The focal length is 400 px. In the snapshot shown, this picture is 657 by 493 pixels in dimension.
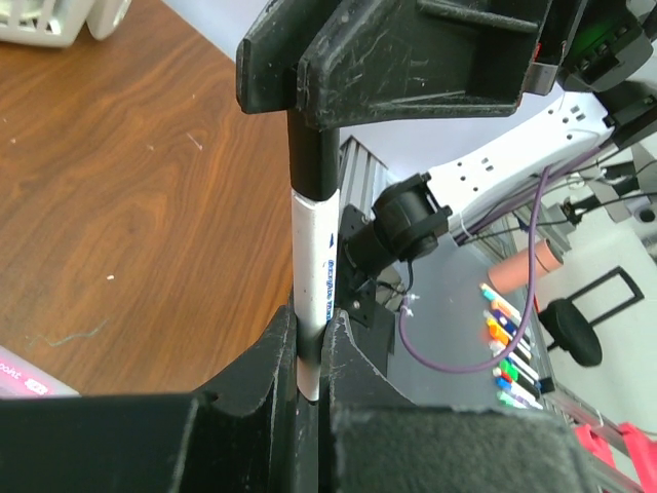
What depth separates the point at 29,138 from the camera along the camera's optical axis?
0.34 meters

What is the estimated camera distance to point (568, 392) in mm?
749

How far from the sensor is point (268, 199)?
20.14 inches

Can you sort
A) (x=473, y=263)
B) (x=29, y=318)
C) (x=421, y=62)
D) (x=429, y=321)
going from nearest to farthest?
(x=421, y=62), (x=29, y=318), (x=429, y=321), (x=473, y=263)

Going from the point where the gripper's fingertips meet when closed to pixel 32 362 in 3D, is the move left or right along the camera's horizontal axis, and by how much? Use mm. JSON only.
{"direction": "left", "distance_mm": 192}

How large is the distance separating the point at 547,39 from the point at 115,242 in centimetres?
34.2

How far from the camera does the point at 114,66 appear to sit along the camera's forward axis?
448 millimetres

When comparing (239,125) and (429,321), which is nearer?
(239,125)

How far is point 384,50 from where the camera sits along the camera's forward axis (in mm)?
80

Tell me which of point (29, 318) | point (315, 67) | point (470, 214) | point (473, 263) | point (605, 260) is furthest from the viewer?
point (605, 260)

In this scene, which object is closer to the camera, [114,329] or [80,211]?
[114,329]

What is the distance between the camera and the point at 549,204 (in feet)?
4.55

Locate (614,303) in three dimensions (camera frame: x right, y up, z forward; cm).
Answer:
(141.2, -27.1, 200.0)

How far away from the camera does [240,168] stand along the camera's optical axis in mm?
505

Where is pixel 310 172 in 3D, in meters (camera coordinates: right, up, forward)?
(-0.006, 0.019, 0.098)

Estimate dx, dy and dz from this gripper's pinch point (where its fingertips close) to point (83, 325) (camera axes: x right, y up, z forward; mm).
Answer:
(-178, -31, 145)

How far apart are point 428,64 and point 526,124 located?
0.39 meters

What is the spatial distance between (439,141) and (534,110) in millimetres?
163

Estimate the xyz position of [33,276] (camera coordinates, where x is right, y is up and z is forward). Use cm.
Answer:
(-21.9, -2.0, 28.7)

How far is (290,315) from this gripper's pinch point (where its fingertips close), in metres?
0.02

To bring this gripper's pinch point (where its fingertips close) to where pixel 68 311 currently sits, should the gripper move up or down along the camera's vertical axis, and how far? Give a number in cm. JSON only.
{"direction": "down", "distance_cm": 2.1}

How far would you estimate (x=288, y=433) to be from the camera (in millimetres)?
110

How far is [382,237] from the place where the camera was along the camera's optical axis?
1.638 feet

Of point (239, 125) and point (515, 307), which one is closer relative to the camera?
point (239, 125)

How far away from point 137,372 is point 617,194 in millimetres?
831

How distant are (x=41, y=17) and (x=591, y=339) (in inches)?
83.77

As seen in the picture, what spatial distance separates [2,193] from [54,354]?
0.437ft
